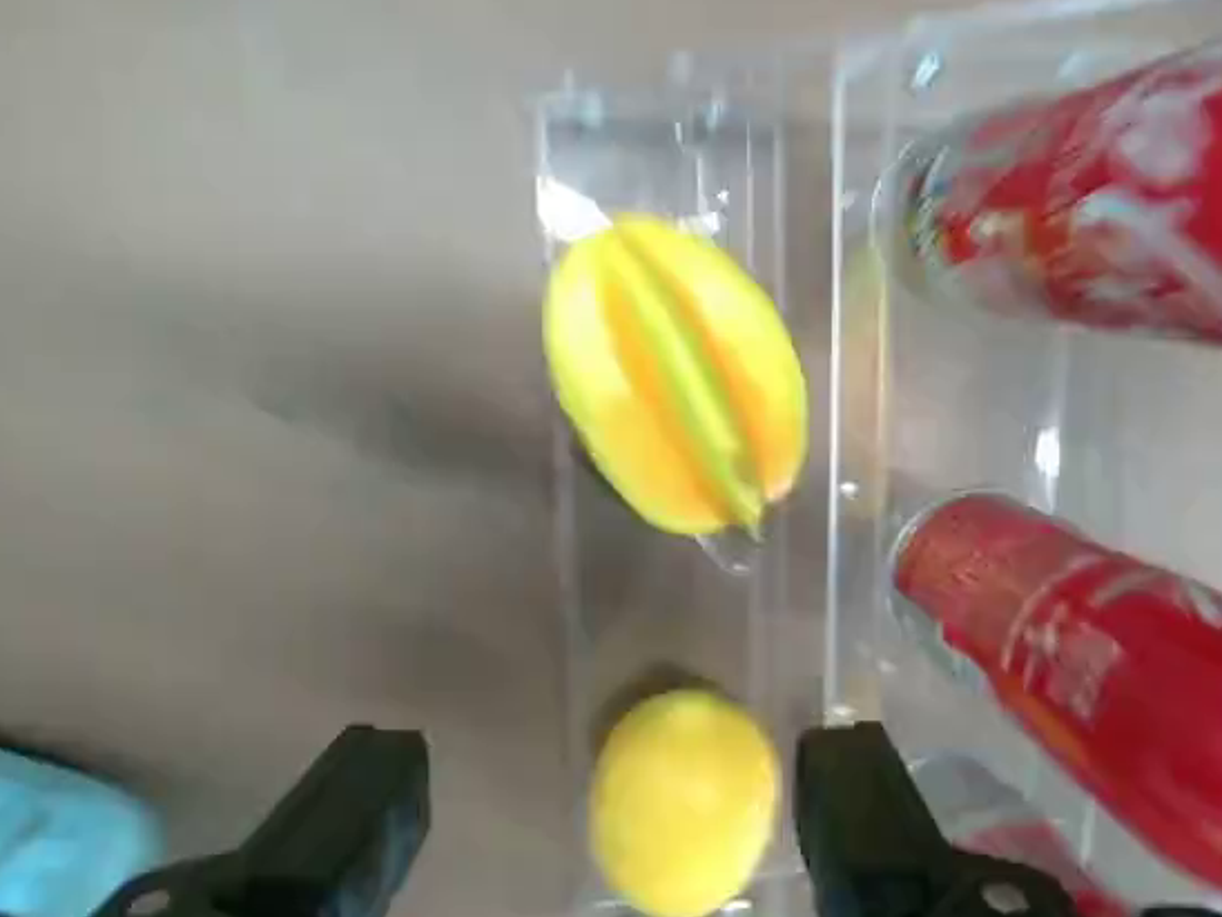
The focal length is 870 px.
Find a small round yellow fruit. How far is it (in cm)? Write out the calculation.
Position in the image: (685, 806)
Edges: (629, 907), (732, 702)
Span in the image = √((732 − 629)² + (907 − 702)²) = 229 px
True span ≈ 8.1 cm
Distance from the camera = focal length × true span ÷ span in the image = 870 × 8.1 ÷ 229 = 30.8 cm
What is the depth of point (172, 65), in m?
0.25
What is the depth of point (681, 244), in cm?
25.1
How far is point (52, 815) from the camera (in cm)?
26.8
